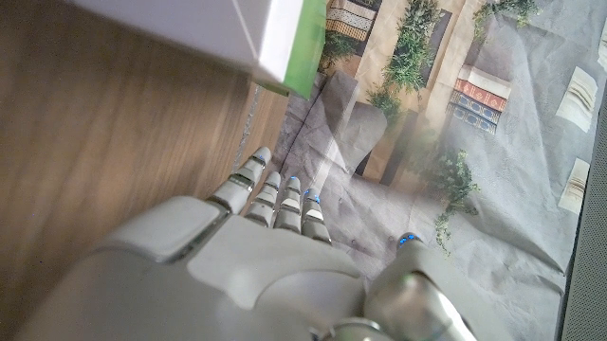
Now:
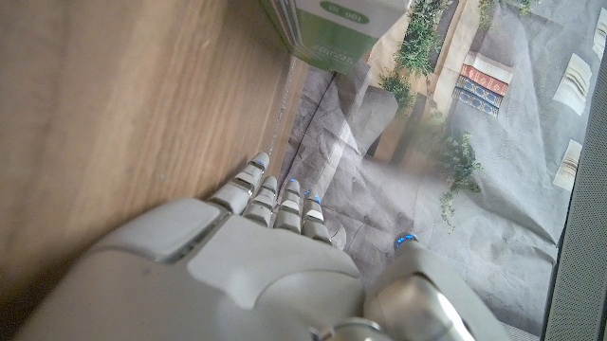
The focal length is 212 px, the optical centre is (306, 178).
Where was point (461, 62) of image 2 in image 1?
[455, 76]
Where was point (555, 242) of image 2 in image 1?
[563, 270]
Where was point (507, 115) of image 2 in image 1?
[506, 132]
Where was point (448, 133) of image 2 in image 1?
[441, 151]
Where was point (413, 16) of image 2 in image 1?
[403, 29]
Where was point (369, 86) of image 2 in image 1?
[356, 102]
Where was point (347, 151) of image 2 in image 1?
[334, 170]
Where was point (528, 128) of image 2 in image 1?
[530, 146]
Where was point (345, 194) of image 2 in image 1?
[331, 216]
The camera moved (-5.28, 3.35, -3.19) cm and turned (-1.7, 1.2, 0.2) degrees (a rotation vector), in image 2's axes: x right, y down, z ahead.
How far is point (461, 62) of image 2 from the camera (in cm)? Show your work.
In image 1: (455, 76)
Lens distortion: small, but non-square pixels can throw off triangulation
Depth by eye ~ 58.9 cm
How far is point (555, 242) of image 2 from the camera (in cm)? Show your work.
In image 1: (563, 270)
Lens distortion: small, but non-square pixels can throw off triangulation
Depth by eye ~ 59.3 cm
